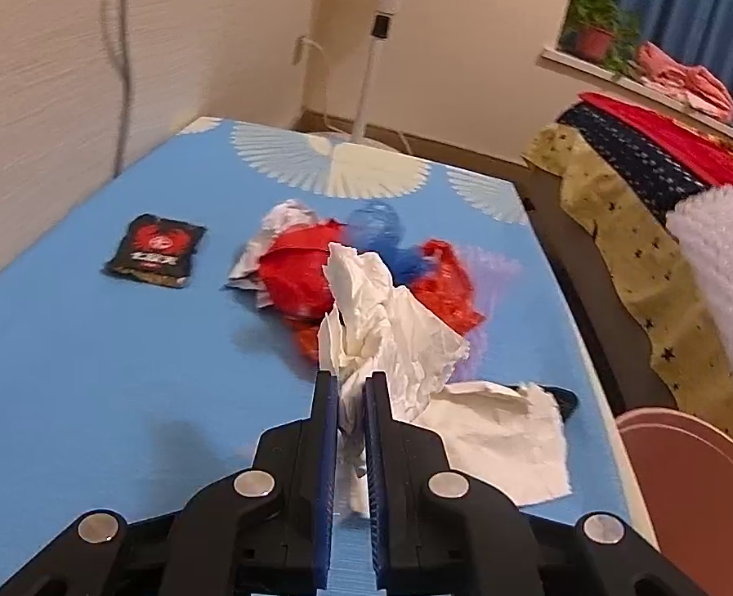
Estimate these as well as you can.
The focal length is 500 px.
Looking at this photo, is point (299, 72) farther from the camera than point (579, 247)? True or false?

true

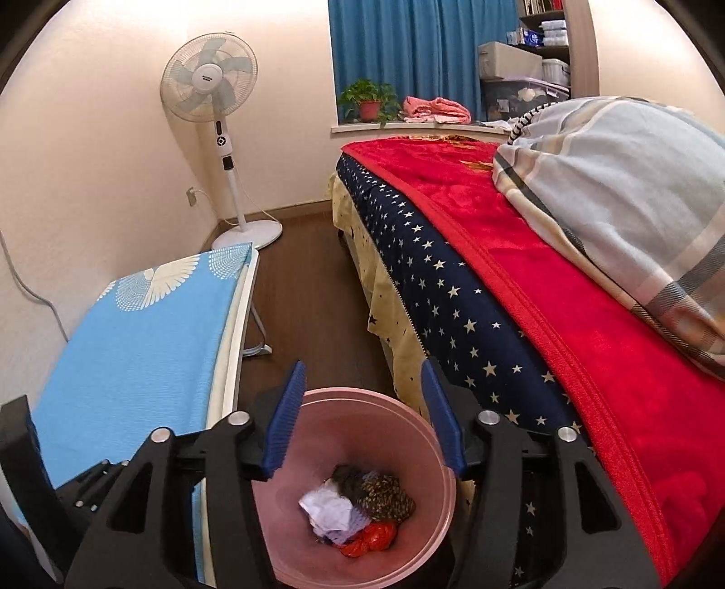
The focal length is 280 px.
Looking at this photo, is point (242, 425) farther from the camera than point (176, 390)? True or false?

false

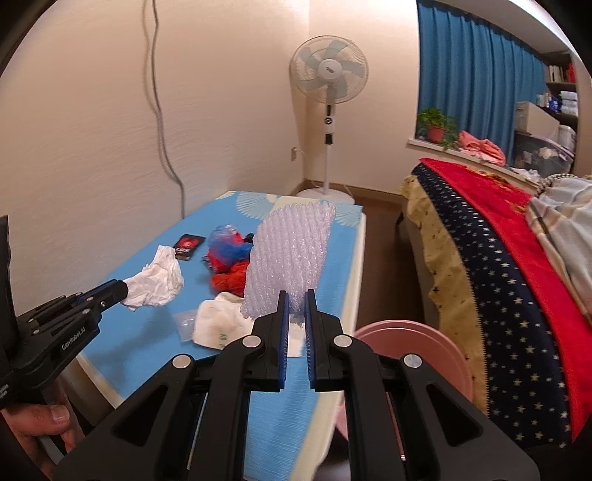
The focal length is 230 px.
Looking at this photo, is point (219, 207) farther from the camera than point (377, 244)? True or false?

false

